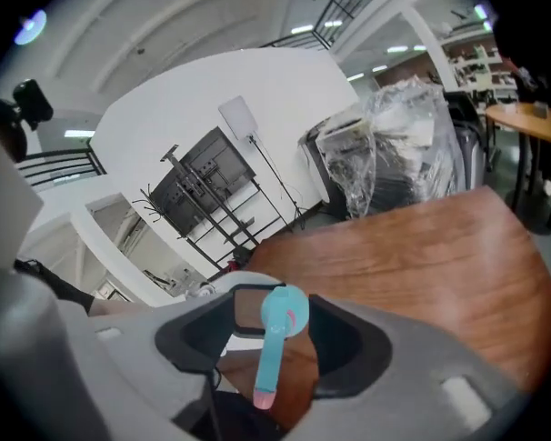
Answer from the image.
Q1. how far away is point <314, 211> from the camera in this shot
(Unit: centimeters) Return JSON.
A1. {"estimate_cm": 190.8}

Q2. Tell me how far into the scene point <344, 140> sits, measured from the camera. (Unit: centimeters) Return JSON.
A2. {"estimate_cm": 47.0}

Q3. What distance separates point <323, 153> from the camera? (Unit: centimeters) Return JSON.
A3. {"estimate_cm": 67.9}

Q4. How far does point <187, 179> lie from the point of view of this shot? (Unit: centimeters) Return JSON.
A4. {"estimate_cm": 124.6}

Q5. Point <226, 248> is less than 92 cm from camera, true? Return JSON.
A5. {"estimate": false}

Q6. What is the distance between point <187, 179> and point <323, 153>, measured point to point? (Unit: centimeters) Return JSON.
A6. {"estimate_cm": 129.1}

